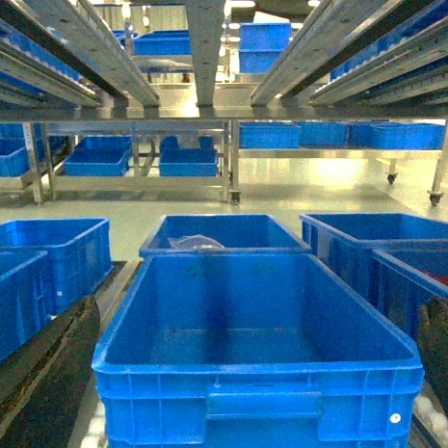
Camera view: the open blue crate at pixel 259,385 left or right of the gripper?
(1) right
(2) left
Answer: 1
What advance is still needed to bring the fingertips level with the open blue crate at pixel 259,385?
(1) 0.04 metres
(2) 0.08 metres
(3) 0.16 metres
Answer: 3
